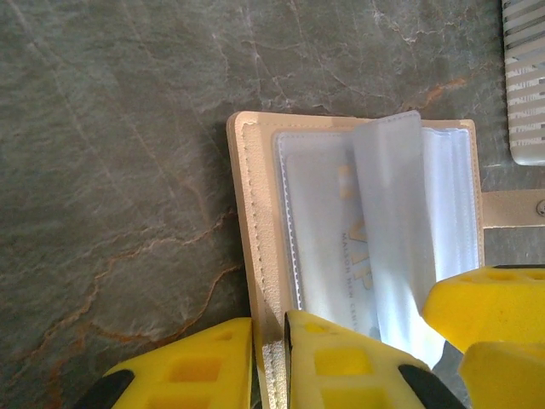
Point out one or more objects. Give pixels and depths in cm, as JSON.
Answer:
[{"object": "small beige stitched wallet", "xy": [255, 256], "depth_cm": 8.9}, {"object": "pale blue-grey plastic credit card", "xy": [328, 247], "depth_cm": 10.5}, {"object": "grey marbled table", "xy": [111, 170], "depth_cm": 7.6}]

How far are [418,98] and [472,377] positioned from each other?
0.128m

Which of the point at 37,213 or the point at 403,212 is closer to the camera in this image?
the point at 37,213

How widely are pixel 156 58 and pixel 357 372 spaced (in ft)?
0.285

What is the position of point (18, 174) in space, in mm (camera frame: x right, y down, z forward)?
(-49, -6, 65)

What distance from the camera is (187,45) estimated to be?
0.088m

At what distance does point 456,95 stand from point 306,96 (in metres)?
0.123

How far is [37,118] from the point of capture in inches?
2.66

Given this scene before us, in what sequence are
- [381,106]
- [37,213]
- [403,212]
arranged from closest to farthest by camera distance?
[37,213], [403,212], [381,106]

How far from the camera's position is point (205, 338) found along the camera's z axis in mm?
75

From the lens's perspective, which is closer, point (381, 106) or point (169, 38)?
point (169, 38)

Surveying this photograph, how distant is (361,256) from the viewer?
0.115 metres

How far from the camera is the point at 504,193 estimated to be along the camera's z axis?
0.628ft

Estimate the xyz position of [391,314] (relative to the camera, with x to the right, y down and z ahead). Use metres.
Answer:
(0.045, 0.040, 0.121)

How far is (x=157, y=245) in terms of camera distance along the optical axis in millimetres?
82

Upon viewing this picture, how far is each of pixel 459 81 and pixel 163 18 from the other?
17.6cm

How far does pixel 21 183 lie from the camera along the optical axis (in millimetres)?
66

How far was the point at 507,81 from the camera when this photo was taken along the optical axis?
235mm
